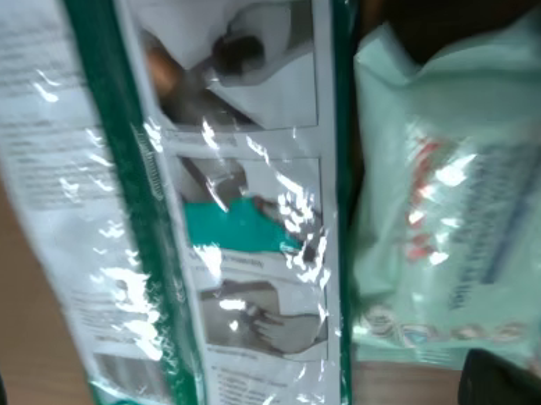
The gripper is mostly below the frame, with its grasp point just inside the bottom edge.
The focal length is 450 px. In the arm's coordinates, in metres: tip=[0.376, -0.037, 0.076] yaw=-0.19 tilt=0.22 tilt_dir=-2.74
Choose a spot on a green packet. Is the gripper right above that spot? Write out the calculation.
Green packet: pixel (157, 89)
Where the gripper would land: (260, 228)
Offset right in the picture: about -0.035 m
Offset up in the picture: about 0.043 m
Picture right, in the arm's axes = (cos(yaw), sin(yaw)) = (cos(-0.19), sin(-0.19)) = (0.982, -0.189)
Picture up, in the arm's axes = (-sin(yaw), cos(yaw)) = (0.189, 0.982)
Move = offset right * picture right + offset up * picture up = -0.035 * (0.982, -0.189) + 0.043 * (0.189, 0.982) = (-0.026, 0.049) m
Goal = tip + move = (0.376, -0.037) + (-0.026, 0.049) = (0.350, 0.012) m
Length of the move = sqrt((-0.026)^2 + 0.049^2) = 0.055 m
Lined up (within 0.02 m)? 0.055 >= 0.02, so no
